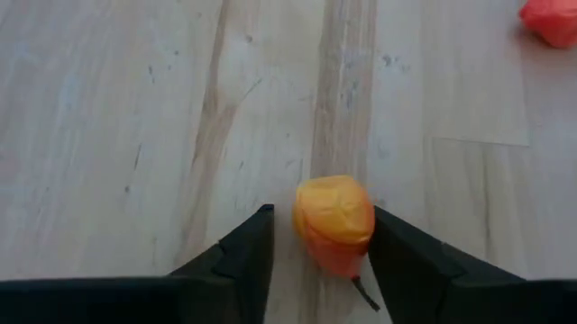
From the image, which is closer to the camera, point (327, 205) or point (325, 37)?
point (327, 205)

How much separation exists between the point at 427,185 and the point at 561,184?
0.06m

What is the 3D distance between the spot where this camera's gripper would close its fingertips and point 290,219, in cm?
1.1

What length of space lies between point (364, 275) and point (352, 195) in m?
0.04

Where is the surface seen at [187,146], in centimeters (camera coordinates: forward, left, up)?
(11.7, 4.2, 0.7)

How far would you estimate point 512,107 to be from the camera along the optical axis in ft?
0.42

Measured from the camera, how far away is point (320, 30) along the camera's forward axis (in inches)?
5.23

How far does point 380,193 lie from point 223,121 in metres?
0.07

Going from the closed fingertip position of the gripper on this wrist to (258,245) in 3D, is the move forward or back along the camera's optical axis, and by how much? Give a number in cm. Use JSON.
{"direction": "back", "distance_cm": 3.4}

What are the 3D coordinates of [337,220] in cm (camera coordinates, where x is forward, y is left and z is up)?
(8.5, -1.4, -1.6)

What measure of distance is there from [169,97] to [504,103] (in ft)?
0.48

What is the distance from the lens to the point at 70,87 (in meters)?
0.12

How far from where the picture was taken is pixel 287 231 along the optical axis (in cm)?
11.1

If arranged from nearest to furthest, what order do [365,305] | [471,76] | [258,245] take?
[258,245]
[365,305]
[471,76]

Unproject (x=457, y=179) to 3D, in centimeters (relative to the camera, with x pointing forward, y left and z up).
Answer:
(11.8, -6.8, -0.6)

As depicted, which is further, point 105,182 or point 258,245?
point 105,182

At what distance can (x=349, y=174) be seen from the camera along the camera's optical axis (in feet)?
0.38

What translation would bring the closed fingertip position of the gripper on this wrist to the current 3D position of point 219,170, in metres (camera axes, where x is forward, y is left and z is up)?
(0.006, 0.038, 0.017)

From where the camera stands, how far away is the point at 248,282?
68mm

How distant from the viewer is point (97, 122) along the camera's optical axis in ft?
0.39

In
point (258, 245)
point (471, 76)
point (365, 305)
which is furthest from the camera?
point (471, 76)

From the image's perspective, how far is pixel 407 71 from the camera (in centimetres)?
12.9

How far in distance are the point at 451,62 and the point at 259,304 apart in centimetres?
12.9

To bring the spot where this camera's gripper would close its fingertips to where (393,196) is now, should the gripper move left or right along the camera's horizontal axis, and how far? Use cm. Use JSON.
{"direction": "right", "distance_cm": 3.1}

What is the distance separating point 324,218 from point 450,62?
99mm

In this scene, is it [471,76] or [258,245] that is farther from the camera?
[471,76]

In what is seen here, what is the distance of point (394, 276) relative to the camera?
3.18 inches
